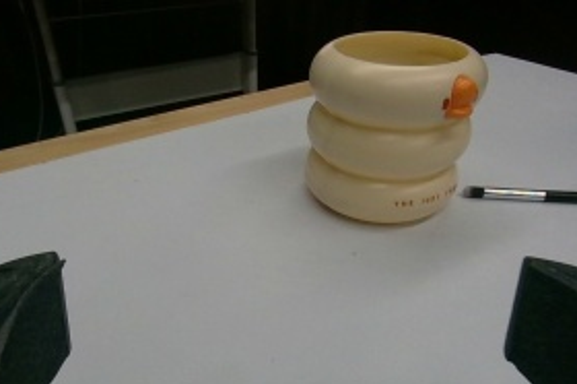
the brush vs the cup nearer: the cup
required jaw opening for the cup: 9.7 cm
